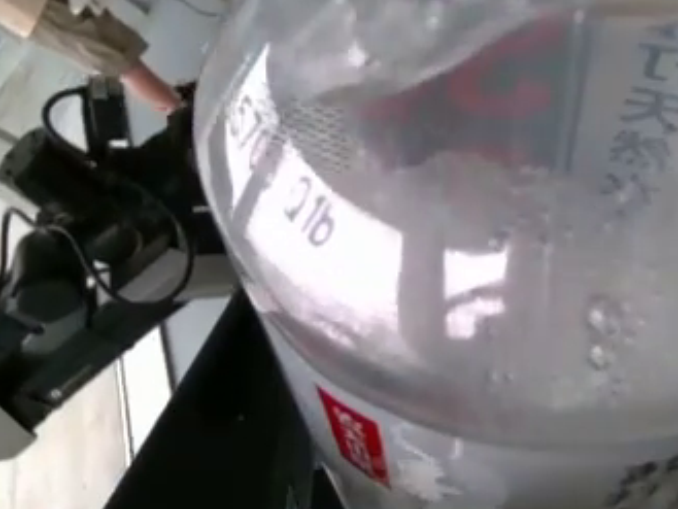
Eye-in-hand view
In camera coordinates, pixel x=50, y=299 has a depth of 21.8 inches.
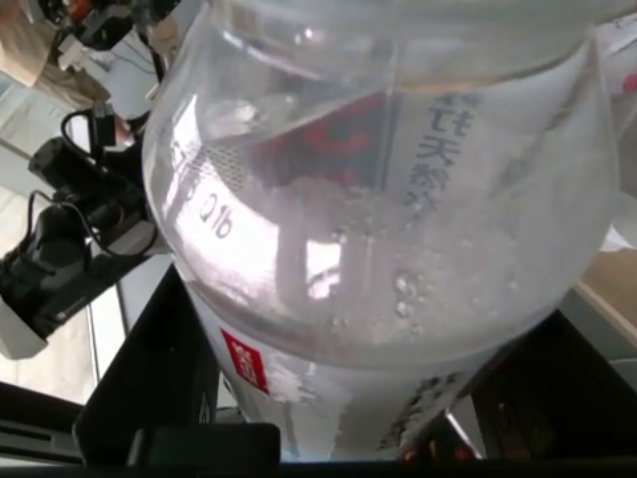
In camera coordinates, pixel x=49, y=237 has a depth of 18.4 inches.
